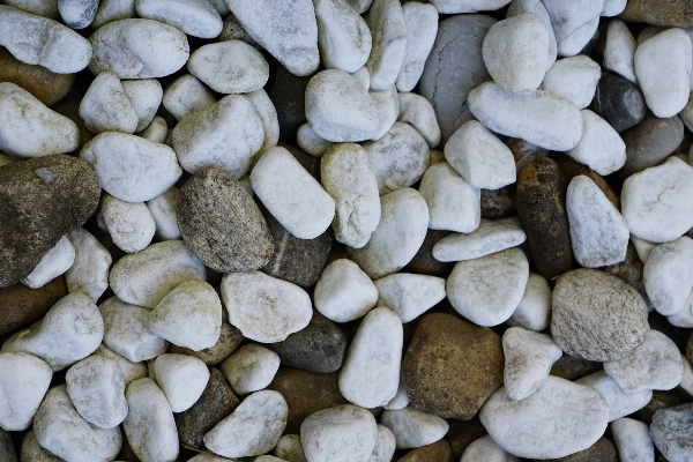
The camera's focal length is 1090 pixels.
Question: Find the depth of the point at x=436, y=120. A rough figure will do.
Answer: roughly 19 in

Question: The dark brown rock near x=545, y=216 — depth? A rough figure will do.
Answer: roughly 18 in

Question: distance camera the chalky white stone near x=132, y=165
A rough figure will do.
Answer: roughly 17 in

Question: how far away is the pebble near x=455, y=69 from the camera in this shot
A rough figure will do.
Answer: roughly 19 in

Question: Can you tell how far the point at x=117, y=173 is from the camera? A rough figure will do.
Answer: roughly 17 in

